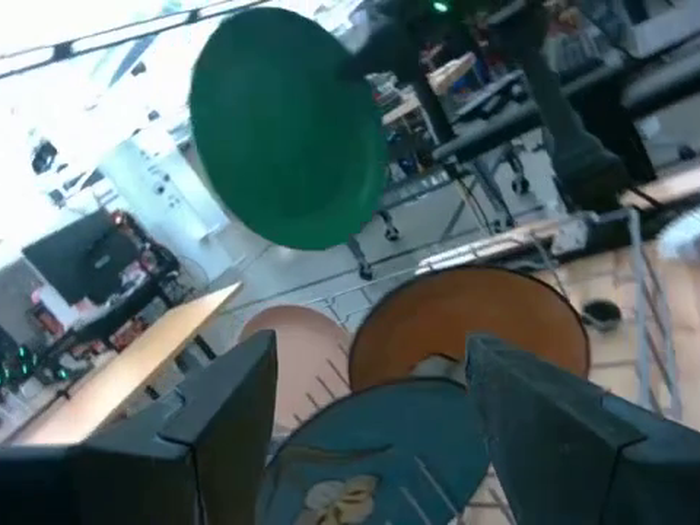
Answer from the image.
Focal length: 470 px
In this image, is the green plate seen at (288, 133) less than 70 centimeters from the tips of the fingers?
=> yes
